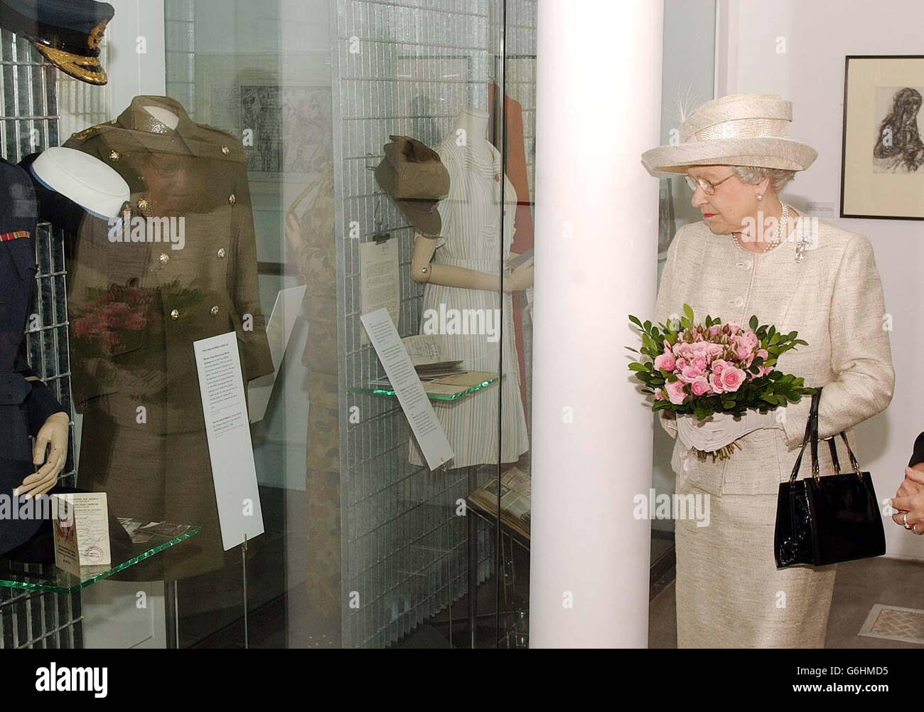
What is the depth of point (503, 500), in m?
2.77
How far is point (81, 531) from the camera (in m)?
2.20
